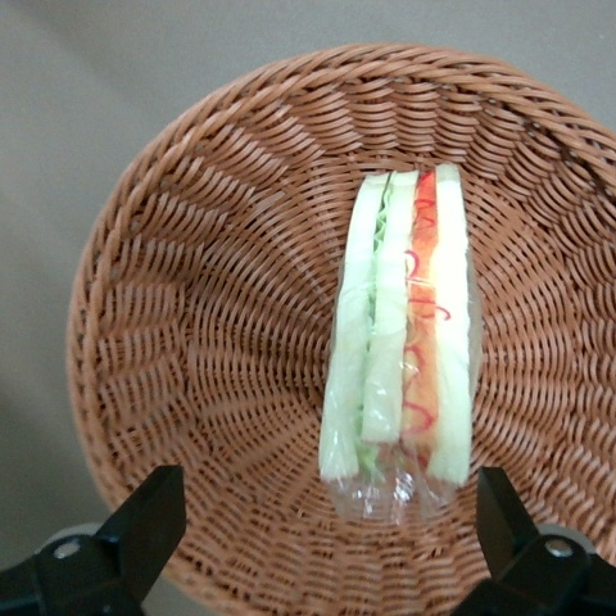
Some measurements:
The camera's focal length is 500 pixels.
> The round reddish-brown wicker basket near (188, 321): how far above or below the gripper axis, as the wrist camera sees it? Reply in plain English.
Approximately 0.030 m up.
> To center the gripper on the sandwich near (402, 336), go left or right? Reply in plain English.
Right, I think.
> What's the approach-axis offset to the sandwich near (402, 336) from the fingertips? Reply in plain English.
I'd say 0.022 m.
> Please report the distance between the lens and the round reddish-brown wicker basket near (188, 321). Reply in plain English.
0.270 m or so.
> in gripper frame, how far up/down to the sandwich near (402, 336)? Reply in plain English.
Move the gripper 0.041 m up.
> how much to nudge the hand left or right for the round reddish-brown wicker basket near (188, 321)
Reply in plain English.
0.087 m to the left, more or less.
